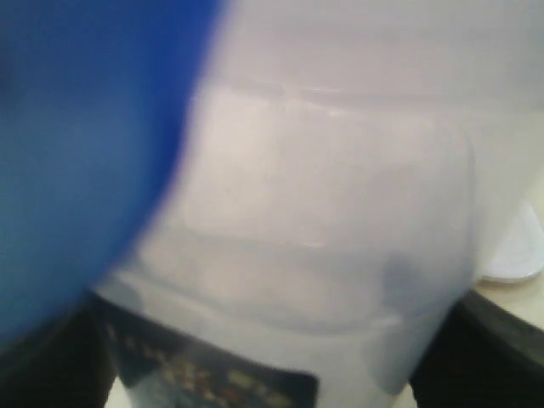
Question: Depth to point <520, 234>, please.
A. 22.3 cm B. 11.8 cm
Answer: A

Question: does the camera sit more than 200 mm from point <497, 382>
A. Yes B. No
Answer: B

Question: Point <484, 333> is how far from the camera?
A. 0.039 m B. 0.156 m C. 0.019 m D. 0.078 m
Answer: D

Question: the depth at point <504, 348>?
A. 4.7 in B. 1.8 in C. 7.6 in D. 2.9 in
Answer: D

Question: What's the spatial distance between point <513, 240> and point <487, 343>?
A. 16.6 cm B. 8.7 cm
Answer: A

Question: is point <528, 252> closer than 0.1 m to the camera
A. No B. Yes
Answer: A

